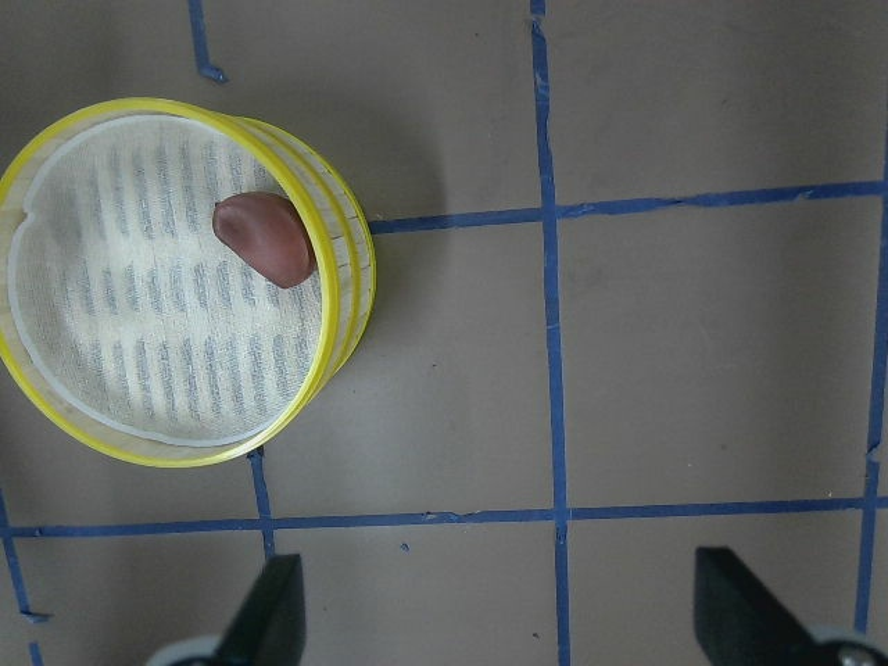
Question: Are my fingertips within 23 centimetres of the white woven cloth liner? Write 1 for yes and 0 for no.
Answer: 0

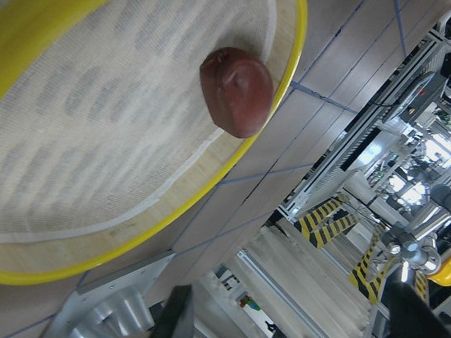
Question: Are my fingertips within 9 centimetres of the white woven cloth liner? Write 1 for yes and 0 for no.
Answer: 0

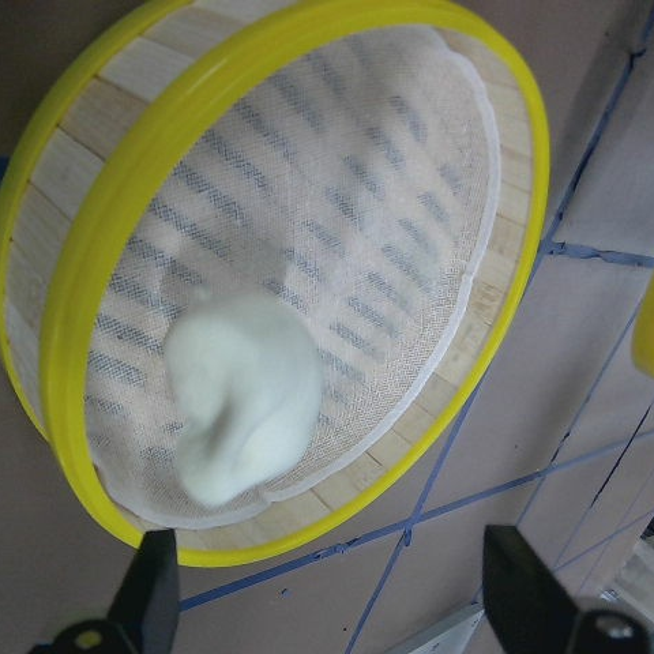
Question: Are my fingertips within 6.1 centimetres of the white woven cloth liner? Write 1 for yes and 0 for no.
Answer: 0

